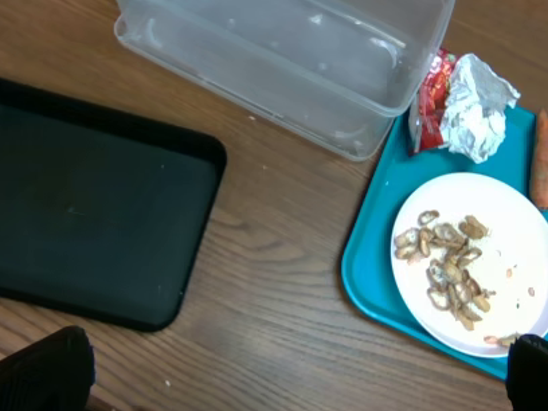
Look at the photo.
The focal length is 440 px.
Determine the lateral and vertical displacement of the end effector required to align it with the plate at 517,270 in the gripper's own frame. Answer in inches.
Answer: 8.8 in to the right, 7.6 in down
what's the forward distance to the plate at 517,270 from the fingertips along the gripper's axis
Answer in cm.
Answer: 30.0 cm
